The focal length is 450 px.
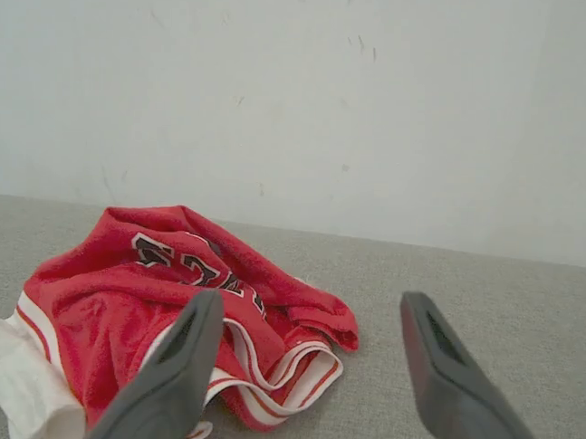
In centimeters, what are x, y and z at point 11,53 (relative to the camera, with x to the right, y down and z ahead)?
(-42.7, -25.0, 73.1)

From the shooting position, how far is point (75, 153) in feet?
2.498

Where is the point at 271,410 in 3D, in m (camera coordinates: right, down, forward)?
(-0.012, 0.100, 0.226)

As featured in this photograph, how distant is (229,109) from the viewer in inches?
26.27

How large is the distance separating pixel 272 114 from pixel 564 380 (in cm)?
49.8

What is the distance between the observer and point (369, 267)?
16.88 inches

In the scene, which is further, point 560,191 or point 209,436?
point 560,191

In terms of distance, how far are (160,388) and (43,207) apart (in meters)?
0.574

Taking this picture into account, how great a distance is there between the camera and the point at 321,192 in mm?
671

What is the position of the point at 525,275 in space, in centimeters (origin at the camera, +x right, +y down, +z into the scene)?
(23.4, 5.5, 43.2)

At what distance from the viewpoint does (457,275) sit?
0.422 meters

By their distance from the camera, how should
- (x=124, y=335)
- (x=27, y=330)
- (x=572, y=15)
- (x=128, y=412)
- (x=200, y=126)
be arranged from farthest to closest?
(x=200, y=126), (x=572, y=15), (x=27, y=330), (x=124, y=335), (x=128, y=412)

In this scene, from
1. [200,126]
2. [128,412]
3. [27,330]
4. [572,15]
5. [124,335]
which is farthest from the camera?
[200,126]

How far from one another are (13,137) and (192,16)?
38.6 centimetres

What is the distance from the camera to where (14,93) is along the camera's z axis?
75.4 centimetres

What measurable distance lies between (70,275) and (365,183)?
0.446m

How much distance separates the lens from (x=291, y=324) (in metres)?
0.306

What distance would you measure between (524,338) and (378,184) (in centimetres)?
35.6

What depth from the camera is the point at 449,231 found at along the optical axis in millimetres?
639

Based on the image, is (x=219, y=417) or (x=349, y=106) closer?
(x=219, y=417)

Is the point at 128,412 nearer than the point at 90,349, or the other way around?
the point at 128,412

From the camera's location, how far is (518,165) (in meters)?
0.587

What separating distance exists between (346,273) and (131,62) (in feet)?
1.555
